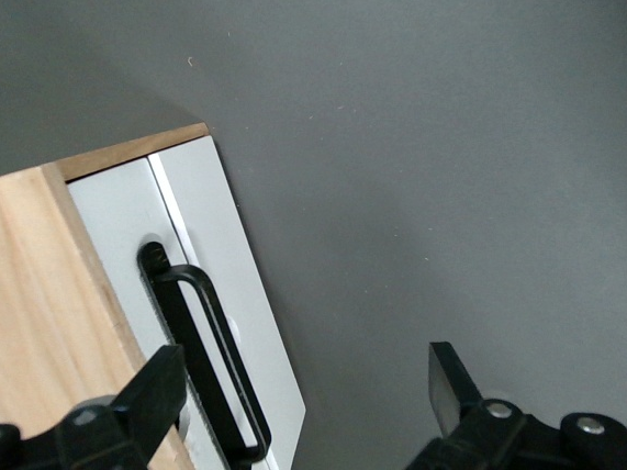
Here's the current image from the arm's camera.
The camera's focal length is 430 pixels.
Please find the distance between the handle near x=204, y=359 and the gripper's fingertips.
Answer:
~16.6 cm.
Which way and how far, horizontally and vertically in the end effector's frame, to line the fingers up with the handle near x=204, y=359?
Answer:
8.3 cm to the left and 5.6 cm down.
